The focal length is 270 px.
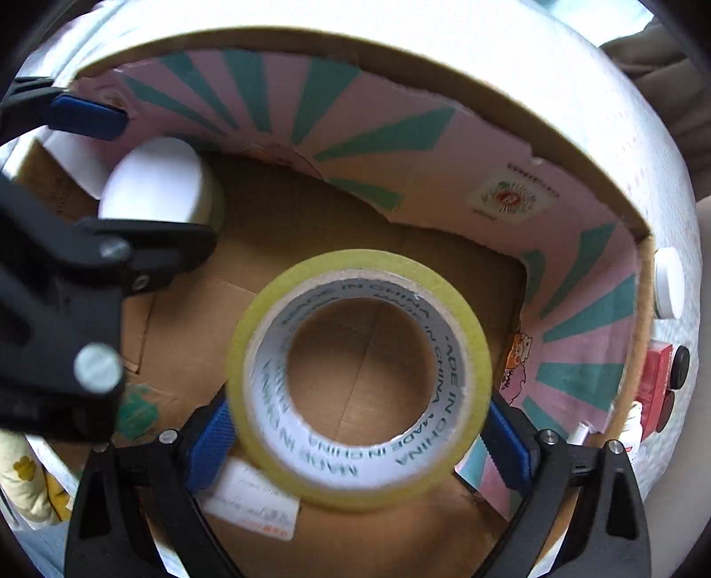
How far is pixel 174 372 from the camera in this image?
0.14m

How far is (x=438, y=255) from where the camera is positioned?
0.15 m

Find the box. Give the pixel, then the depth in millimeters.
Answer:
(489, 107), 57 millimeters

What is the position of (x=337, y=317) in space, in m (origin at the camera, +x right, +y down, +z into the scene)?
(-0.010, 0.007, 0.146)

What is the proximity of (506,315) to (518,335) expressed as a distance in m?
0.01

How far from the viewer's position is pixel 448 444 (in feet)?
0.28

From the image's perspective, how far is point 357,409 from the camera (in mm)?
146

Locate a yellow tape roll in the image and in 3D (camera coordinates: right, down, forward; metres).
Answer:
[360, 378], at (0.003, 0.041, 0.147)

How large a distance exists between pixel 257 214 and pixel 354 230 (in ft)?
0.18

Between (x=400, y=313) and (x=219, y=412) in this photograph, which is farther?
(x=400, y=313)

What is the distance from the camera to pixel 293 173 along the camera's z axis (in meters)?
0.14

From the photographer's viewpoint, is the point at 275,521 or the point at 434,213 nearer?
the point at 275,521

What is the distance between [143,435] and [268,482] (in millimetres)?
60

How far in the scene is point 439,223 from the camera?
0.13 meters

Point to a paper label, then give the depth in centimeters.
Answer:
(253,507), 7.7 centimeters

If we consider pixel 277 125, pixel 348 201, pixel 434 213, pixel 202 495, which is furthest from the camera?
pixel 348 201

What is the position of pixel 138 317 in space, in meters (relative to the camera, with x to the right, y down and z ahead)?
(-0.142, 0.009, 0.136)

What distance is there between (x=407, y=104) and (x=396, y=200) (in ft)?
0.19

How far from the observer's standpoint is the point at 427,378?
148 millimetres

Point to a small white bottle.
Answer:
(633, 427)

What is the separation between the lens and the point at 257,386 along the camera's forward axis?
0.10 metres
